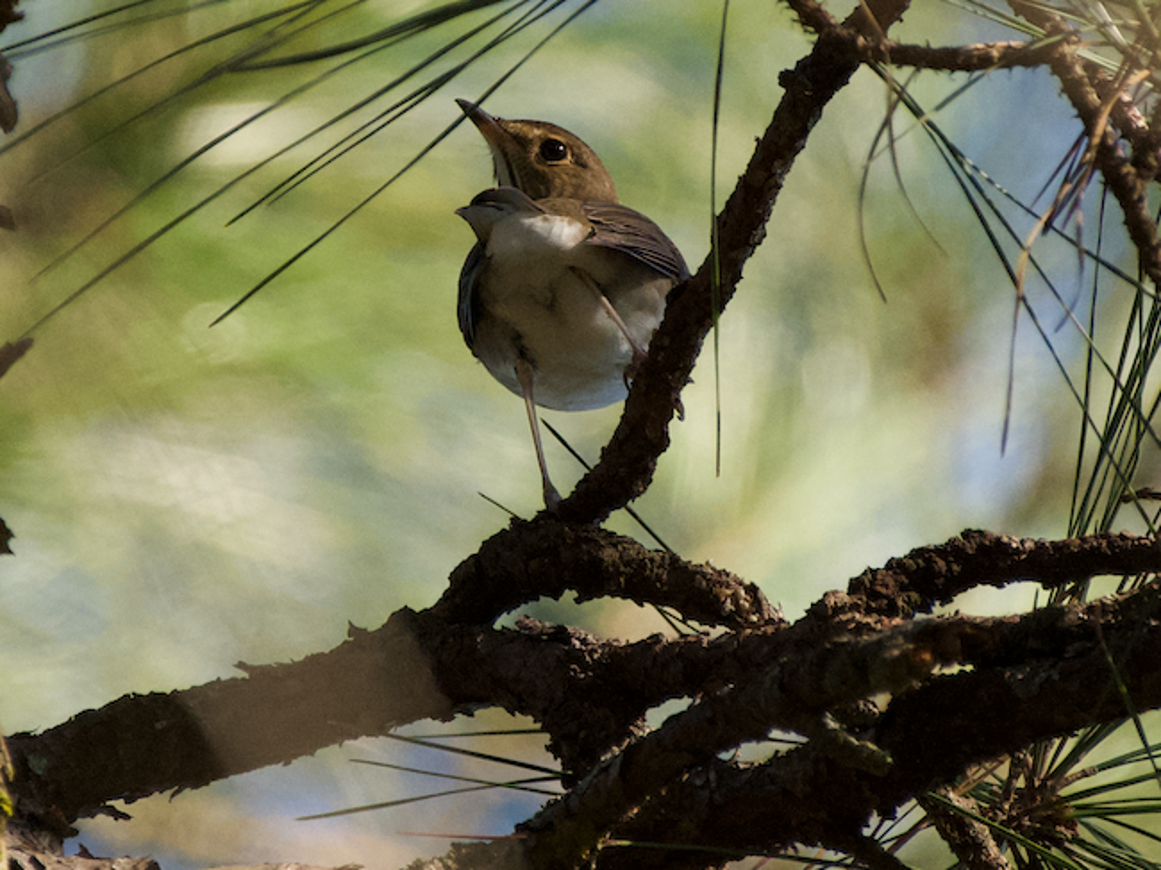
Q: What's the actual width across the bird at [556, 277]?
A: 2.9 inches
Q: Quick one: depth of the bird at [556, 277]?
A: 27.4 inches
